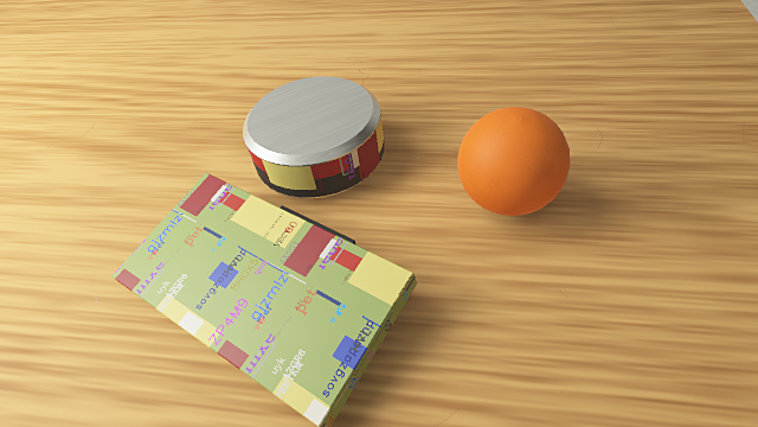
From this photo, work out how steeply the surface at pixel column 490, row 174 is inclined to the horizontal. 65 degrees
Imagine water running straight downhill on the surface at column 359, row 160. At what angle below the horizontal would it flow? 90 degrees
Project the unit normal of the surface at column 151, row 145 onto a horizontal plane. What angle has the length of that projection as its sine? 0 degrees
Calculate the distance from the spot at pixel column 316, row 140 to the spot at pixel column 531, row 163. 4.6 in
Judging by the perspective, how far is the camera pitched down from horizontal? 48 degrees
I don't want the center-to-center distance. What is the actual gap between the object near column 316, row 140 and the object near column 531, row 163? 2.0 in
